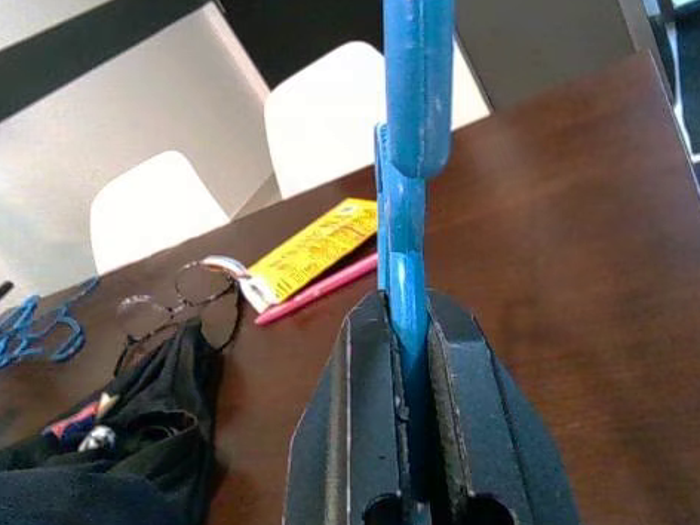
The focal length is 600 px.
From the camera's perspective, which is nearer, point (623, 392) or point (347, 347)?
point (347, 347)

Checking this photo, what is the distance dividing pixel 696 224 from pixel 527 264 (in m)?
0.086

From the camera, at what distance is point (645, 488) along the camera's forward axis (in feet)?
0.674

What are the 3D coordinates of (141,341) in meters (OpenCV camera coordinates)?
(-0.193, 0.072, 0.557)

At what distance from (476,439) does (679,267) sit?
0.247 m

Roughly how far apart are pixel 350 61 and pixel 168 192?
40.3 centimetres

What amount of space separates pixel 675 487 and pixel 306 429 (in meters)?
0.175

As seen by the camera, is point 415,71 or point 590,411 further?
point 590,411

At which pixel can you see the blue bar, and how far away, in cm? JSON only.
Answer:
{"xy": [410, 103], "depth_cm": 8.1}

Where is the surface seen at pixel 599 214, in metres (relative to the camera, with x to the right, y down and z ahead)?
(0.143, -0.028, 0.339)

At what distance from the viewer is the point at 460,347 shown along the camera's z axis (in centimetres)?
8.4

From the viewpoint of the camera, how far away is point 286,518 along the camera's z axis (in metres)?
0.068

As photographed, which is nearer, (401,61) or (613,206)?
(401,61)

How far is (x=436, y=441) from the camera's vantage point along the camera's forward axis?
0.078 meters

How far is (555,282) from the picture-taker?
31.2cm

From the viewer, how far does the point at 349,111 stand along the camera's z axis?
104.9 cm

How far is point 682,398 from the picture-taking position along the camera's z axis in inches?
8.81

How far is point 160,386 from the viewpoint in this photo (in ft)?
1.340
